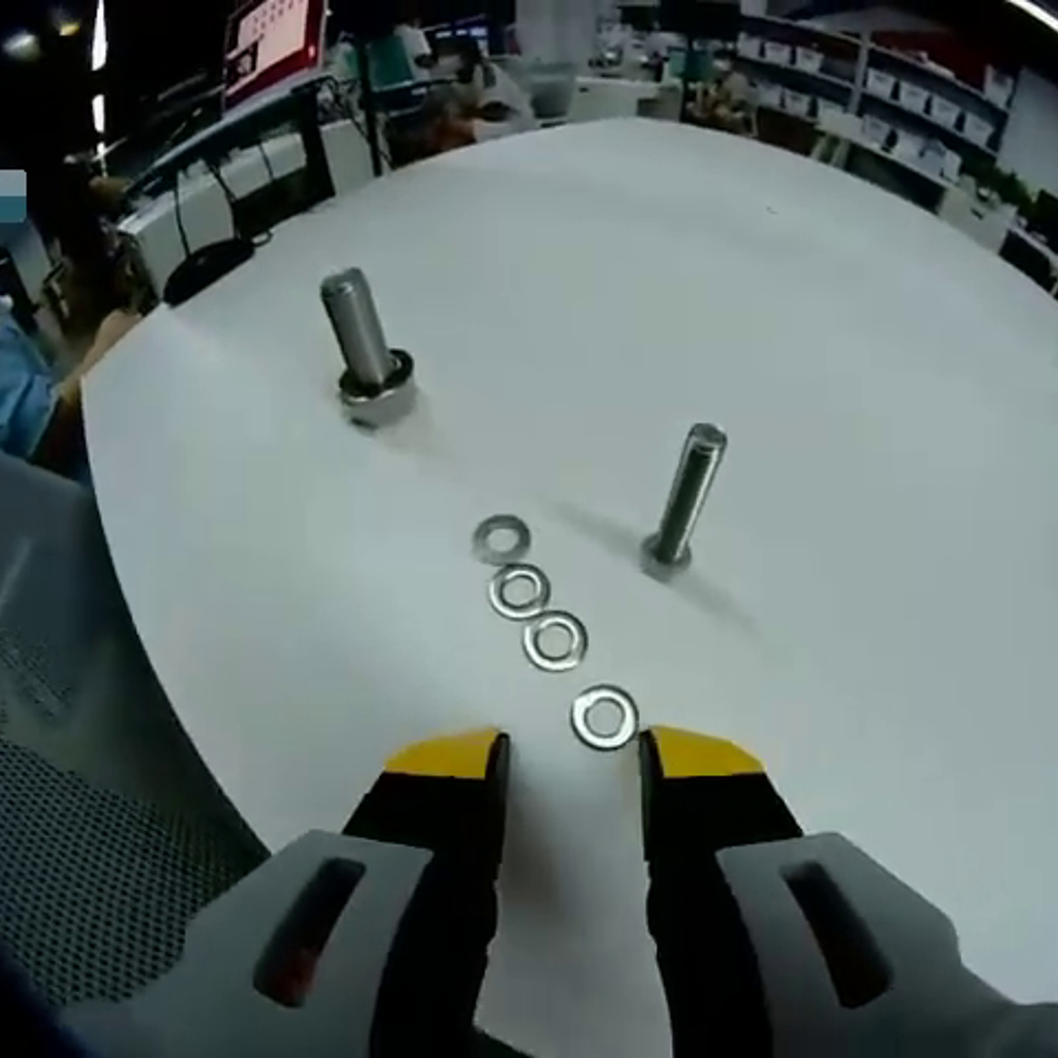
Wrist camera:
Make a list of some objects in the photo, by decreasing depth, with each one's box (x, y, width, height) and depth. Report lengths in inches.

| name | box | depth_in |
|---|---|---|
| silver metal washer | [489, 564, 62, 58] | 6.0 |
| silver metal bolt | [320, 267, 75, 123] | 5.7 |
| silver metal washer | [522, 611, 67, 61] | 5.7 |
| silver metal bolt | [644, 423, 83, 157] | 5.6 |
| silver metal washer | [571, 685, 68, 67] | 5.1 |

